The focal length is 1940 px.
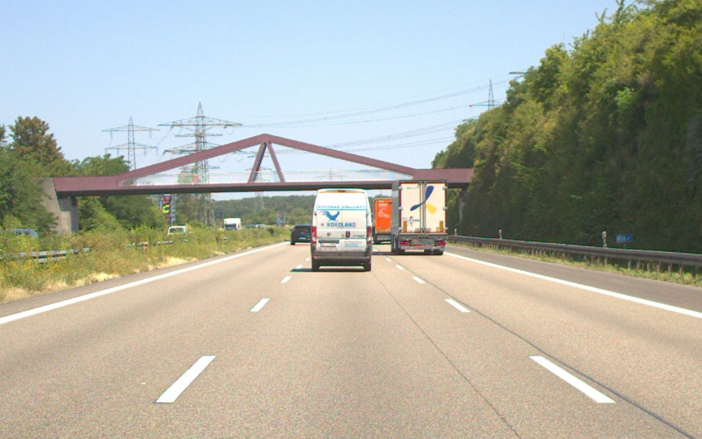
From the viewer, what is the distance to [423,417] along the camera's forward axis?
15.3 meters

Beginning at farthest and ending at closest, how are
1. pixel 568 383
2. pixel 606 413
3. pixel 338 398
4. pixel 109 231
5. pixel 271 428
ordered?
pixel 109 231 → pixel 568 383 → pixel 338 398 → pixel 606 413 → pixel 271 428

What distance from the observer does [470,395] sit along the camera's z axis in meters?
17.3

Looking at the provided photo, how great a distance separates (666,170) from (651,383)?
2428 inches

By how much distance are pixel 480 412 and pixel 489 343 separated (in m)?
9.13

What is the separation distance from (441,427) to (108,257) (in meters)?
43.7

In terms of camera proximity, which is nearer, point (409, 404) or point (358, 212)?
point (409, 404)

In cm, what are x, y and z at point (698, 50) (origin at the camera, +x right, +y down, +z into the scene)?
(1315, -636, 7335)

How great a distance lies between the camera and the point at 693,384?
18.4m

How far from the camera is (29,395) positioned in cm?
1710

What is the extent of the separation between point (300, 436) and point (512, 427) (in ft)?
5.68

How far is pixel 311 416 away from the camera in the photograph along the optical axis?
15342mm

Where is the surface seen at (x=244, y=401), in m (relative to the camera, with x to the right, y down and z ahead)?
(-0.91, 1.55, 16.62)

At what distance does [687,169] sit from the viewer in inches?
2958

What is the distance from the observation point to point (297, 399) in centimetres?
1688

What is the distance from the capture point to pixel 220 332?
88.8 ft

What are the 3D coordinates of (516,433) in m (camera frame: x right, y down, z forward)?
(1.19, 1.54, 13.96)

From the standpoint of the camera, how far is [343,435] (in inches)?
546

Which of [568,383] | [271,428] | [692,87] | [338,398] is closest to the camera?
[271,428]

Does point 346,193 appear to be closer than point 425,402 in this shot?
No

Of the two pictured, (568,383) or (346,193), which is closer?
(568,383)

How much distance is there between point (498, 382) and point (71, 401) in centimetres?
442

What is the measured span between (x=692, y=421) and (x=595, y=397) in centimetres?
214
